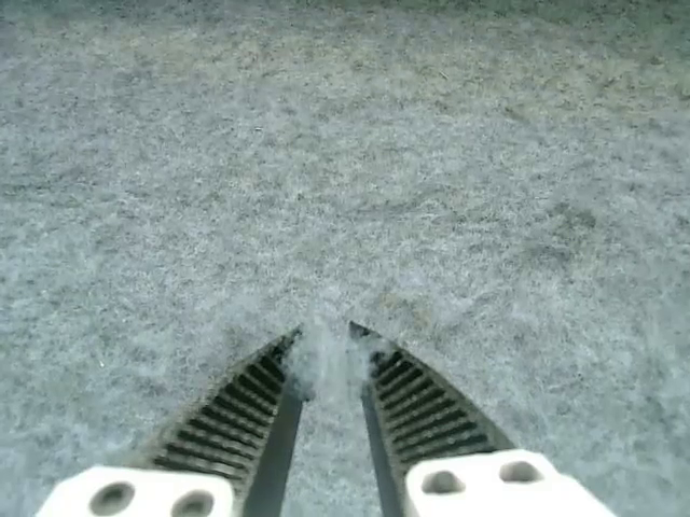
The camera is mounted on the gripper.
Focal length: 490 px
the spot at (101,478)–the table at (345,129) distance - 18.3cm
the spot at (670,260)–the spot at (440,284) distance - 9.4cm
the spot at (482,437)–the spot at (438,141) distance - 16.3cm
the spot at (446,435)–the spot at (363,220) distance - 12.5cm
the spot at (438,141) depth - 22.4cm
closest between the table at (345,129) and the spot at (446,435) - the spot at (446,435)
